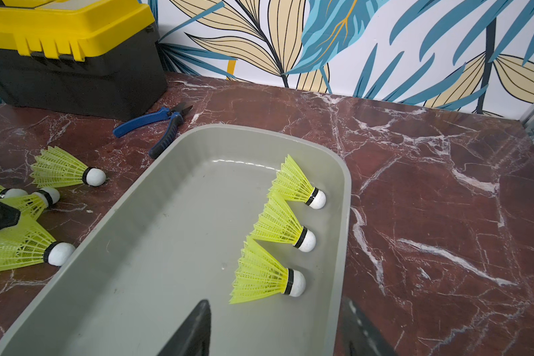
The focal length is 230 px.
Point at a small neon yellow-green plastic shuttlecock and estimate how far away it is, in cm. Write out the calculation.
Position in the image: (290, 184)
Edges: (277, 171), (326, 200)
Span in pixels = sqrt((326 - 277)^2 + (200 - 171)^2) = 57 px
True span: about 7.7 cm
Depth = focal length * true span / span in pixels = 230 * 7.7 / 57 = 31.1 cm
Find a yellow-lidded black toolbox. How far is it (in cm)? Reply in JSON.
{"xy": [58, 46], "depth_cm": 34.4}
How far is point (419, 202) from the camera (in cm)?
33.7
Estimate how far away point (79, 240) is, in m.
0.304
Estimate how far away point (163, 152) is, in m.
0.315
